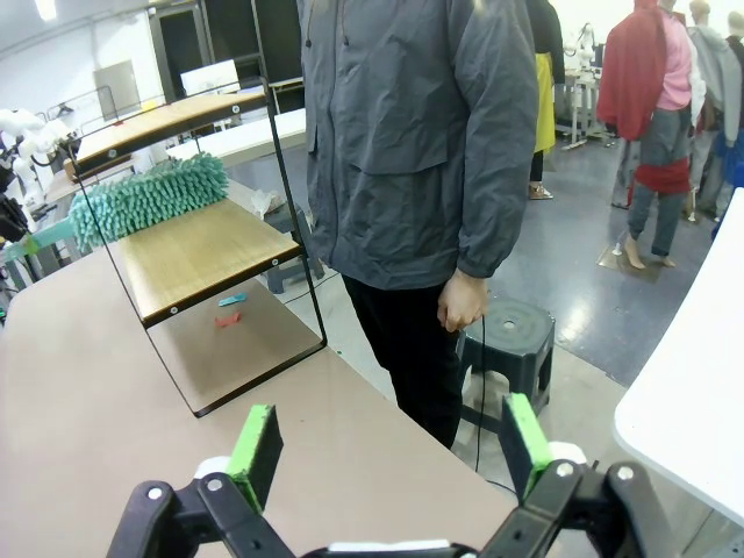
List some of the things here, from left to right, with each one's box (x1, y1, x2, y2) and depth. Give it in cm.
1. white table: [0, 250, 515, 558], 50.6 cm
2. white table: [167, 109, 306, 167], 183.8 cm
3. white monitor: [181, 59, 239, 96], 463.2 cm
4. gray plastic stool: [265, 203, 324, 294], 223.0 cm
5. gray plastic stool: [457, 298, 555, 432], 122.7 cm
6. white table: [556, 71, 606, 150], 402.8 cm
7. red jacket: [598, 0, 667, 141], 157.3 cm
8. mannequin: [598, 0, 699, 270], 152.0 cm
9. white table: [615, 189, 744, 525], 38.6 cm

